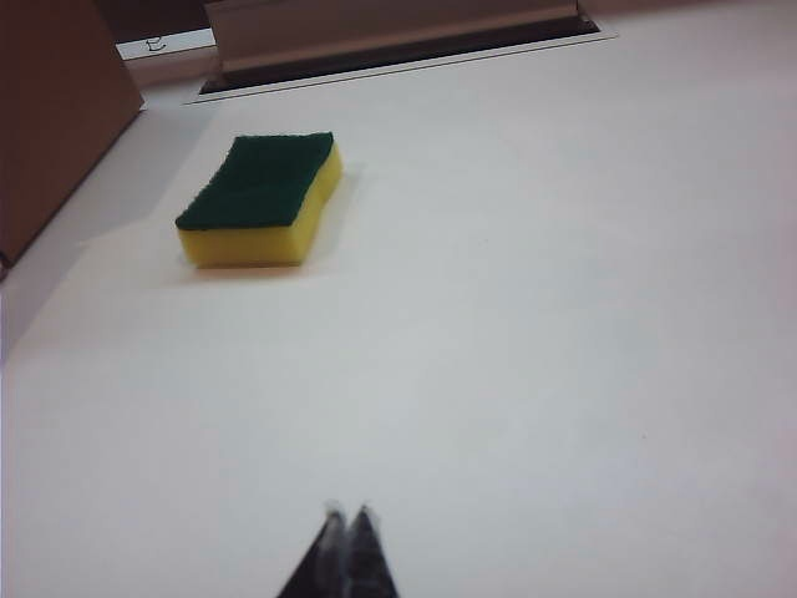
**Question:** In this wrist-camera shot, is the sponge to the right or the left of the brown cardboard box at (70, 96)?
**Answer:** right

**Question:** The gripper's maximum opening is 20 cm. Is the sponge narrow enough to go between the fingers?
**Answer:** yes

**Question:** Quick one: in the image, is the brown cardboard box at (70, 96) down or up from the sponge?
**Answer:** up

